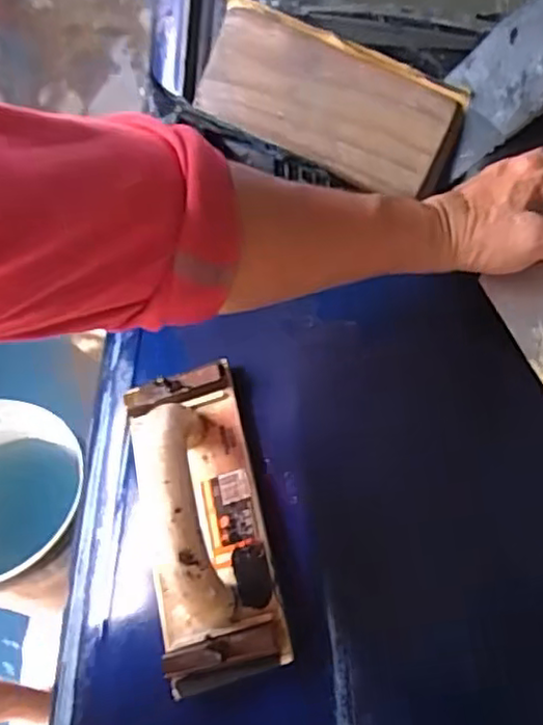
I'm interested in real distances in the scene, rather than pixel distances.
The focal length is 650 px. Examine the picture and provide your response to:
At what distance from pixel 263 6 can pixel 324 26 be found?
0.204ft

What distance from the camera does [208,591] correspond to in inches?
15.16

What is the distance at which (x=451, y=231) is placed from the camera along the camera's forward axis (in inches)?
17.32

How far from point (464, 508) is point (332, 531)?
0.114 metres

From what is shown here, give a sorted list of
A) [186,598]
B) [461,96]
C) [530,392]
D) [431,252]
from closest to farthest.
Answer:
[186,598] < [431,252] < [530,392] < [461,96]

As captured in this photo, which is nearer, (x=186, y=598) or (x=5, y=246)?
(x=5, y=246)

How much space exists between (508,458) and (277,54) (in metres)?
0.414

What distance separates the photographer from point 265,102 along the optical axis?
2.126 feet

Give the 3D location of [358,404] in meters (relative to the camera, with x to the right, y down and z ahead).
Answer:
(0.073, 0.038, 0.520)

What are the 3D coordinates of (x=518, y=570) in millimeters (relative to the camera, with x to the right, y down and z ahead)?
(209, 176, 496)

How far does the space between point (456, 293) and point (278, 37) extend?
30.6cm

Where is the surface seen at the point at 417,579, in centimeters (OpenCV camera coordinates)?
(12.7, 18.8, 51.8)

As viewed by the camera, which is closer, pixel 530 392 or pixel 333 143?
pixel 530 392

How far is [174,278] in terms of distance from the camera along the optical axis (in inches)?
14.04

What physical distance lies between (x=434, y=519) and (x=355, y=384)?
13.2 centimetres

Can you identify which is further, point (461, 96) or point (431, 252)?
point (461, 96)

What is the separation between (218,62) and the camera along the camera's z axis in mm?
669

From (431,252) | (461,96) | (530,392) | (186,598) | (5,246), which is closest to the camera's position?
(5,246)

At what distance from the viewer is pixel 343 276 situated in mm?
435

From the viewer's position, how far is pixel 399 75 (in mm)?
611

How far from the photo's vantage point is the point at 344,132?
62.1 centimetres

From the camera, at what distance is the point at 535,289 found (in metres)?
0.465

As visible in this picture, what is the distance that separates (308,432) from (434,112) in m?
0.296
